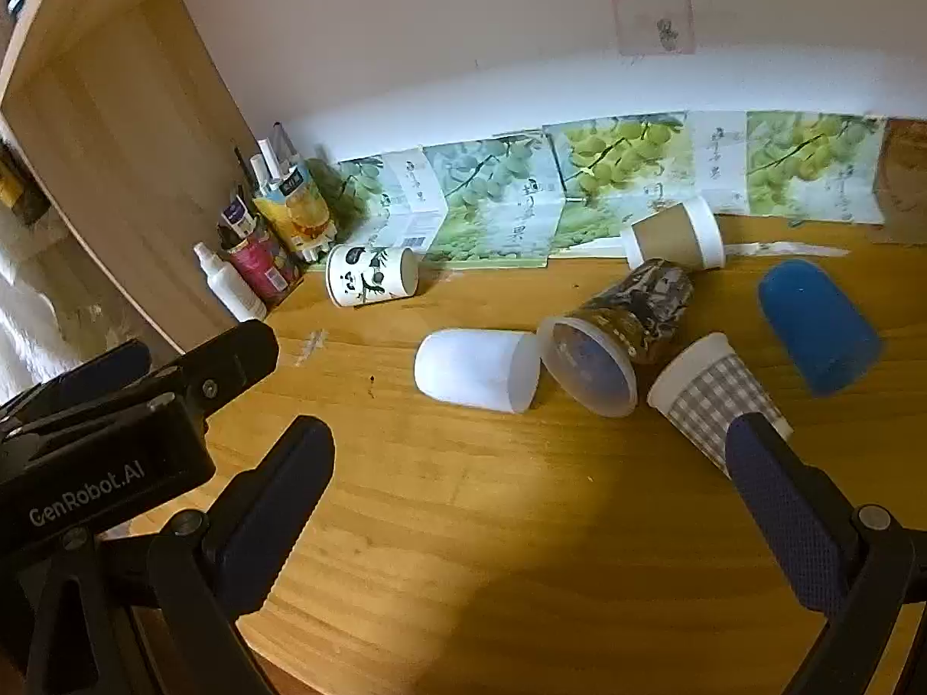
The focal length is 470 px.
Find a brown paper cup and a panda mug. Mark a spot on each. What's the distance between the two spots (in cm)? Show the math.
Brown paper cup: at (678, 234), depth ≈ 38.7 cm
Panda mug: at (372, 274), depth ≈ 47.2 cm
Offset across the image ≈ 29.2 cm
Depth offset = 47.2 − 38.7 = 8.5 cm
Total distance = √(offset across the image² + depth offset²) = √(29.2² + 8.5²) = 30.4 cm
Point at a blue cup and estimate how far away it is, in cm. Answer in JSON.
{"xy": [817, 323], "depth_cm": 29.0}
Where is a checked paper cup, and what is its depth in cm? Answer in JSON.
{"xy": [720, 404], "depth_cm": 27.1}
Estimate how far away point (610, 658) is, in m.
0.224
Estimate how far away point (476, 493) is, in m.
0.332
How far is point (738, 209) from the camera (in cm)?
46.8
